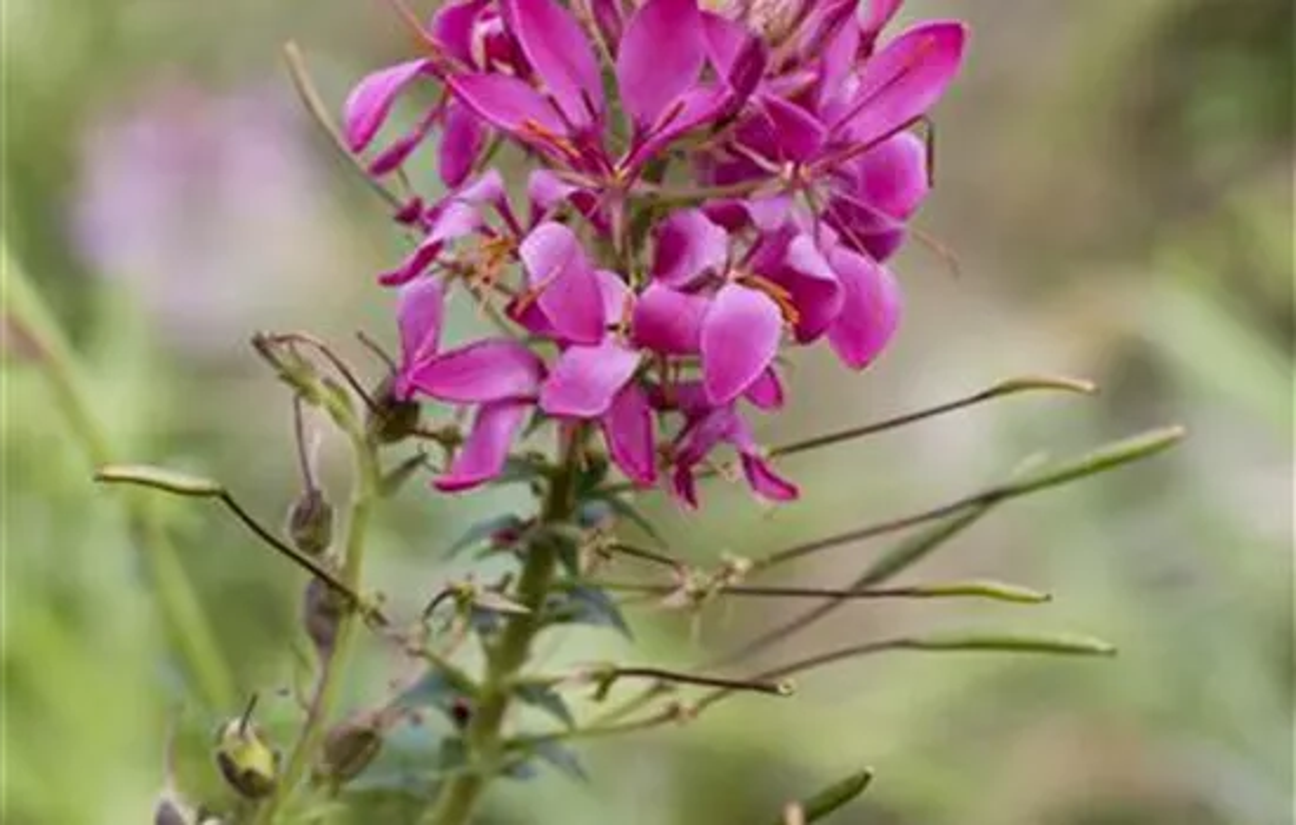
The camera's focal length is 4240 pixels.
1. the pink petal near 479,373, width
approx. 0.7 cm
2. real length of the pink petal near 479,373?
approx. 1.6 cm
3. Measure the width of the green seed pod near 246,757 from the image.
approx. 0.7 cm
4. Along the viewing direction, how far away is the green seed pod near 246,757?
approx. 53.8 cm
5. How far does the pink petal near 479,373 sit from the green seed pod near 246,757?
approx. 6.1 cm
